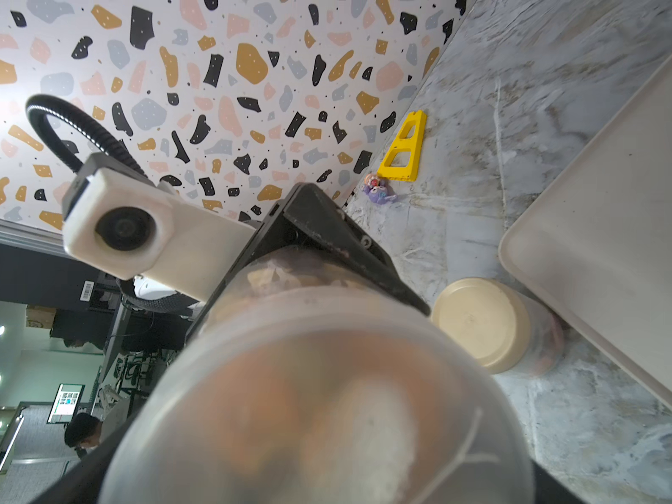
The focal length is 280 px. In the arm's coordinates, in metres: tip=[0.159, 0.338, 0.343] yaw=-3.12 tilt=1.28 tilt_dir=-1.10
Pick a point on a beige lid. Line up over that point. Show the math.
Beige lid: pixel (479, 311)
Where the gripper would land: (609, 440)
Error right in the image ≈ -0.024 m
Error up in the image ≈ 0.093 m
Image right, in the arm's axes = (cos(yaw), sin(yaw)) = (cos(-3.12), sin(-3.12)) = (-1.000, -0.022)
Image up, in the arm's axes = (-sin(yaw), cos(yaw)) = (0.022, -1.000)
Move = error right × image right + error up × image up = -0.024 × (-1.000, -0.022) + 0.093 × (0.022, -1.000) = (0.026, -0.092) m
New position = tip + move = (0.159, 0.338) + (0.026, -0.092) = (0.185, 0.246) m
Distance to move = √(0.026² + (-0.092)²) = 0.096 m
Lined up before the move (within 0.02 m)? 0.096 ≥ 0.02, so no
